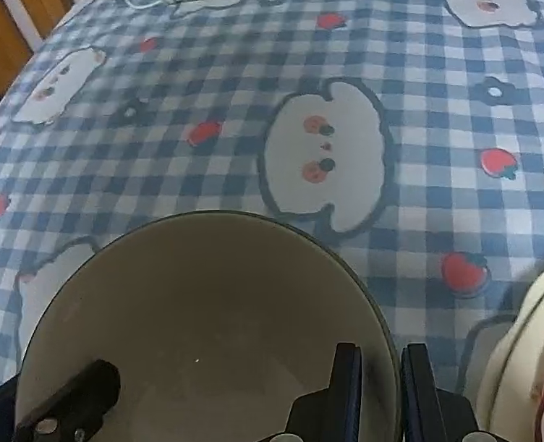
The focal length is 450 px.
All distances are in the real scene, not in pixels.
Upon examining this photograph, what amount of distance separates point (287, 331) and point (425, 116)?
0.177 metres

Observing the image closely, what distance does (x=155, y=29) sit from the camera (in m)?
0.380

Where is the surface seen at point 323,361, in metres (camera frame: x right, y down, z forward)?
(0.015, 0.045, 0.137)

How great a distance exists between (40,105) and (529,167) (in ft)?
1.290

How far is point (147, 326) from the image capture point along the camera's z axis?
0.530ft

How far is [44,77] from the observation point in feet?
1.265

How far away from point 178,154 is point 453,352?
20.4 centimetres

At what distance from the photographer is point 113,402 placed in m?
0.149

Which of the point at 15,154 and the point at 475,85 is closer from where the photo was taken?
the point at 475,85

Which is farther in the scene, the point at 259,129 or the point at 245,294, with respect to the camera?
the point at 259,129

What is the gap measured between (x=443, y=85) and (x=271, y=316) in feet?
0.678

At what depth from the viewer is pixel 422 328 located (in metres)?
0.194

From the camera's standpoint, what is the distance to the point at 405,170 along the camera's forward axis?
243mm

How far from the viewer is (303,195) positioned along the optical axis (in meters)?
0.247

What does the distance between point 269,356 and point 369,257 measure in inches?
3.44

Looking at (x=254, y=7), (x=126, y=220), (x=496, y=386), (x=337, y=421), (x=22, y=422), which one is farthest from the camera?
(x=254, y=7)

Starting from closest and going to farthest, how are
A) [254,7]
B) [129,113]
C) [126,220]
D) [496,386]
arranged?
[496,386], [126,220], [129,113], [254,7]

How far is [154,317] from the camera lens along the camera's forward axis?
162 millimetres

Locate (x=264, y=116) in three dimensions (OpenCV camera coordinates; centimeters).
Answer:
(-0.6, -6.7, 28.6)

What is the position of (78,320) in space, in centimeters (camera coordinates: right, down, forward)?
(-7.2, 3.4, 14.8)

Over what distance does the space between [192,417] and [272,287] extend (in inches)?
2.36

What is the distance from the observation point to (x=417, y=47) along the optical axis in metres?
0.298

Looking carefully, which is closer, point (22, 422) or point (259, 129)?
point (22, 422)
